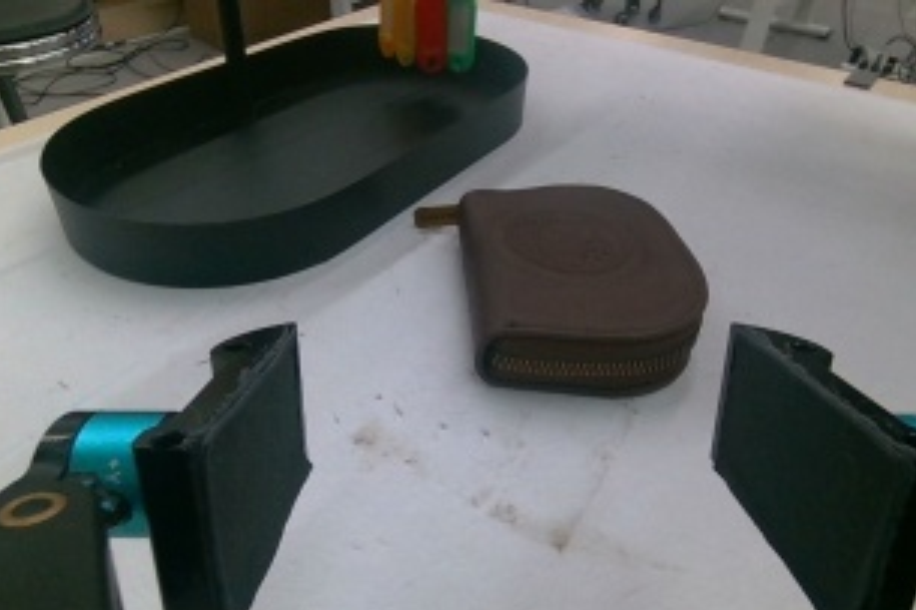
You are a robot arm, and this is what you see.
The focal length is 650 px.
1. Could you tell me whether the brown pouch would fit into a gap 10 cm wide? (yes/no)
Yes
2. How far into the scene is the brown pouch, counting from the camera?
Somewhere near 23.2 cm.
